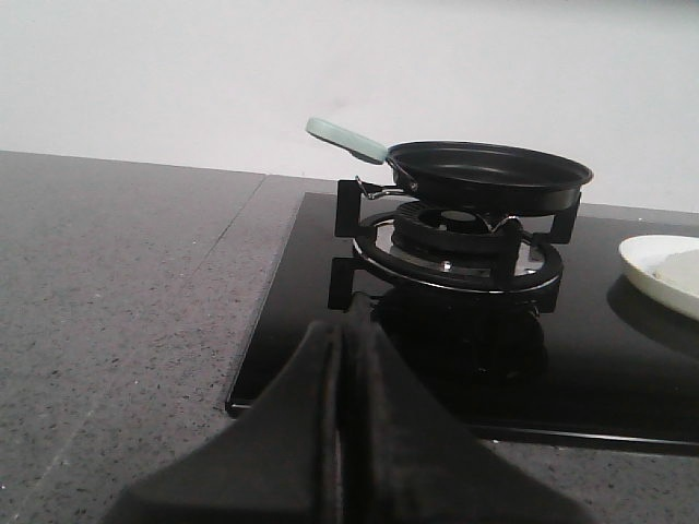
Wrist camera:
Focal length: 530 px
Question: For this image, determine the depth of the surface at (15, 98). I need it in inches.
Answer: Roughly 27in

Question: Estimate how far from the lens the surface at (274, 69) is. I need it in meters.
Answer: Roughly 0.68m

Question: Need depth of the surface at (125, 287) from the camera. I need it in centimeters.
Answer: Roughly 37cm

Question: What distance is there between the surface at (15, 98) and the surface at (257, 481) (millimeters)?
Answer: Roughly 788mm

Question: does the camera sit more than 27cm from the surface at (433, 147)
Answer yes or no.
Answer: Yes

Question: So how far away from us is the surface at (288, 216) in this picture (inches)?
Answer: Roughly 22in

